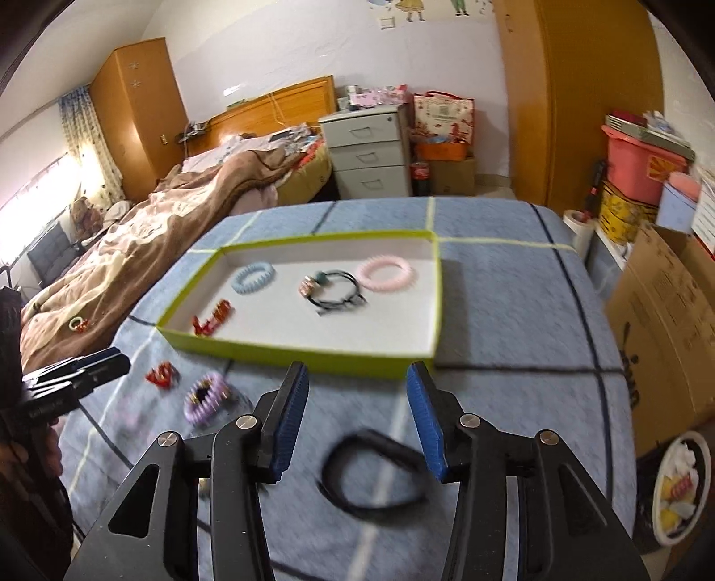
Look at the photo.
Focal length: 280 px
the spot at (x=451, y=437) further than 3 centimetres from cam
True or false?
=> true
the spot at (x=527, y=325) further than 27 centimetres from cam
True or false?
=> false
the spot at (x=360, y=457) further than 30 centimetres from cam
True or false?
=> false
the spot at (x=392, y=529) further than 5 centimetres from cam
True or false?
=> true
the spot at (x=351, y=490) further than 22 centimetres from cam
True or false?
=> false
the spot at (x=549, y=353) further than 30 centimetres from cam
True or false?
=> false
